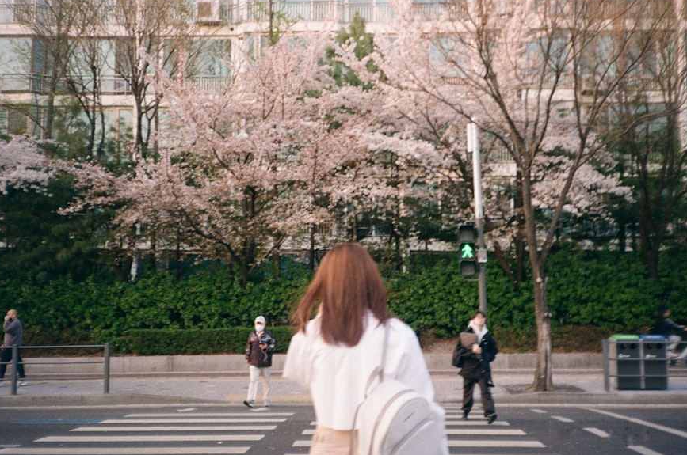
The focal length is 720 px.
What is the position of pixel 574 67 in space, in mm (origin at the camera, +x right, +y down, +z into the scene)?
(4864, -3376, 15323)

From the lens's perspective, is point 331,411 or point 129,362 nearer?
point 331,411

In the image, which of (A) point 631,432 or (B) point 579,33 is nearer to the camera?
(A) point 631,432

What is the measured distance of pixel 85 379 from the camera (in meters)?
16.6

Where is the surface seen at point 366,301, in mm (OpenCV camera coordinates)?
(106, 344, 3334)

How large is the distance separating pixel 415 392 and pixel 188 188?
1935 centimetres

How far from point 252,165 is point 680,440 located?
48.7 feet

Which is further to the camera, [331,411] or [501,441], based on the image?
[501,441]

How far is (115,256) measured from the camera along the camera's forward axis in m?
23.5

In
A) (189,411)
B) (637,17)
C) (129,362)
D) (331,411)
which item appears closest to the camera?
(331,411)

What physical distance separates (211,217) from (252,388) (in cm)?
943

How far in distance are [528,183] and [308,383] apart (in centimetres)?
1320

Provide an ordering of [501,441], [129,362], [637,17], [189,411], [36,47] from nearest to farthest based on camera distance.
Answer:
[501,441] < [189,411] < [637,17] < [129,362] < [36,47]

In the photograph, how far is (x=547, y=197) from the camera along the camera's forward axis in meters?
22.0

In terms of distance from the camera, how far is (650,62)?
21.1 metres

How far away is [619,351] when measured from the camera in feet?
49.3

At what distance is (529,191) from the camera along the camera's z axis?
51.8 ft

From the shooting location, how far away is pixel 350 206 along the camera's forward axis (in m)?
23.8

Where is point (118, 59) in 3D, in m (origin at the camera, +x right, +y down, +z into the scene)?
(-7.89, -5.89, 25.37)

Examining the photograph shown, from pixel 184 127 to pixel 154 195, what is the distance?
2371mm

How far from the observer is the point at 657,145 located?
2308 cm

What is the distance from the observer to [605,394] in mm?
14332

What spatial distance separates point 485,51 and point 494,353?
24.8 ft
